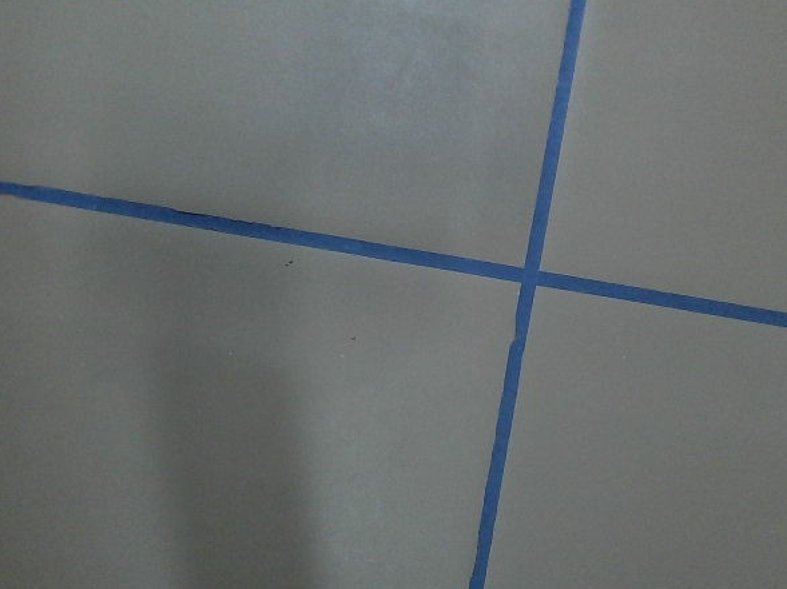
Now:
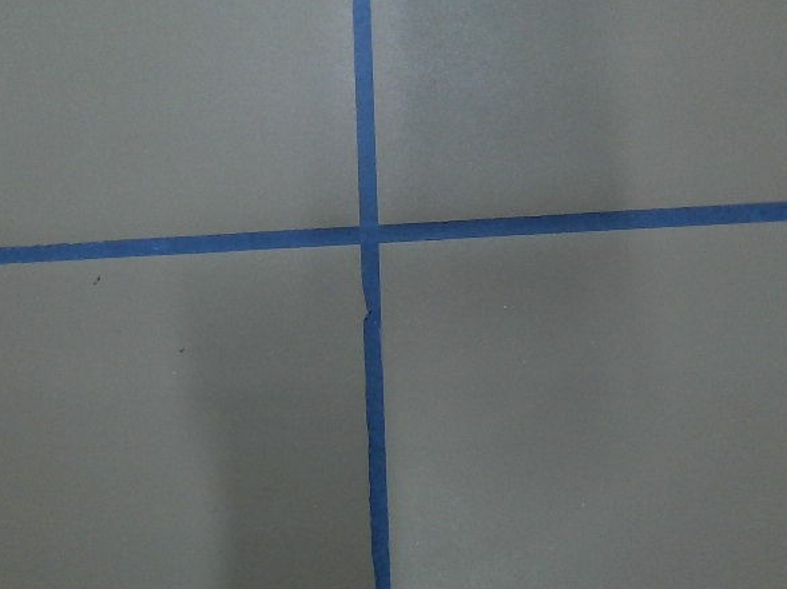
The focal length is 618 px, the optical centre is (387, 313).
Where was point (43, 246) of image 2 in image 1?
[243, 221]
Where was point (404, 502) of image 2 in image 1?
[508, 495]
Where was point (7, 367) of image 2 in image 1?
[186, 321]
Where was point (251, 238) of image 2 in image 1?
[430, 257]
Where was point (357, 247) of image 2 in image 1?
[517, 284]
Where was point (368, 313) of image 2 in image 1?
[515, 339]
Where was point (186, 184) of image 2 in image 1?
[383, 199]
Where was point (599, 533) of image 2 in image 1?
[651, 541]
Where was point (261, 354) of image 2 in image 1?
[417, 354]
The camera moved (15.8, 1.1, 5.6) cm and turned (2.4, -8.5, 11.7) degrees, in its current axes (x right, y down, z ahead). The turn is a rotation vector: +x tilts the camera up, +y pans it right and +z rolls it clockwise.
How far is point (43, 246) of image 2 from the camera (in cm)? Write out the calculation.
Same point in image 1: (243, 221)
Lens distortion: small
Corrected for the turn = (243, 221) rotated by (-2.4, 8.5, -11.7) degrees = (324, 270)
Disparity in x = 324 - 43 = 281 px
Pixels from centre = 324 - 387 = -63 px
Depth = (focal length × move right - pixels from centre × move ahead) / disparity = (618 × 15.8 - (-63) × 5.6) / 281 = (9764.4 - (-352.8)) / 281 = 10117.2 / 281 = 36.0 cm
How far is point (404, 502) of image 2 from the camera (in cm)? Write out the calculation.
Same point in image 1: (508, 495)
Lens distortion: small
Corrected for the turn = (508, 495) rotated by (-2.4, 8.5, -11.7) degrees = (648, 493)
Disparity in x = 648 - 404 = 244 px
Pixels from centre = 648 - 387 = 261 px
Depth = (focal length × move right - pixels from centre × move ahead) / disparity = (618 × 15.8 - 261 × 5.6) / 244 = (9764.4 - 1461.6) / 244 = 8302.8 / 244 = 34.0 cm
